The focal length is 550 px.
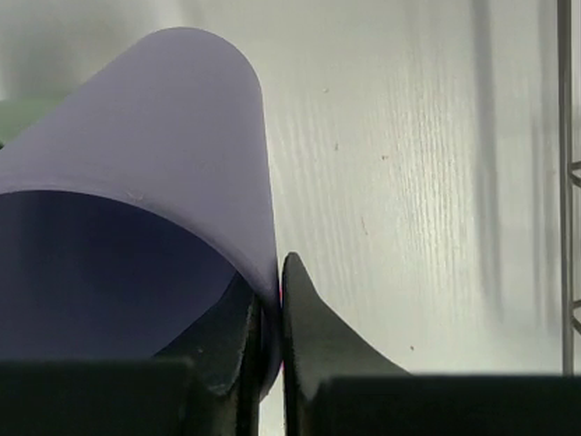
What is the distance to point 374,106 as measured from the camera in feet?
1.038

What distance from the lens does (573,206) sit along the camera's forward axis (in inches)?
13.52

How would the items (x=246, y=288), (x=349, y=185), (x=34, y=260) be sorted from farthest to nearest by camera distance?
(x=349, y=185), (x=34, y=260), (x=246, y=288)

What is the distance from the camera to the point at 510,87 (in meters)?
0.315

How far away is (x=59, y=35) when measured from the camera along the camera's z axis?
0.970ft

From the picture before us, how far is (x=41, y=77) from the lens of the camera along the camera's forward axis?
0.997 ft

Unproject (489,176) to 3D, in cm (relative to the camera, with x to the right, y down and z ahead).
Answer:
(12.1, -2.5, 33.4)

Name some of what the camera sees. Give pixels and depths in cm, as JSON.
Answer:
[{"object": "lilac plastic tumbler", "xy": [122, 194], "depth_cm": 9.8}]

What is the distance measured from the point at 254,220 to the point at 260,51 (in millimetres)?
202

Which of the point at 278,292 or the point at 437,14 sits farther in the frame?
the point at 437,14

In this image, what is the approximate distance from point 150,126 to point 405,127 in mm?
224

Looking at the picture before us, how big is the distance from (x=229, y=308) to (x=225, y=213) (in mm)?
20

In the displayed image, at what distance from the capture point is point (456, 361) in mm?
383

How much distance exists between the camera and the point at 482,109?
1.047 feet

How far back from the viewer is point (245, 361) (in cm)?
7.9

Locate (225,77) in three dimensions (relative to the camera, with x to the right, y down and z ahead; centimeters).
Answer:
(-2.2, -4.8, 18.6)

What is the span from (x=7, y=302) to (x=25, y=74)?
0.674ft

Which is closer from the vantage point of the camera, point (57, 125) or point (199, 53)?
point (57, 125)
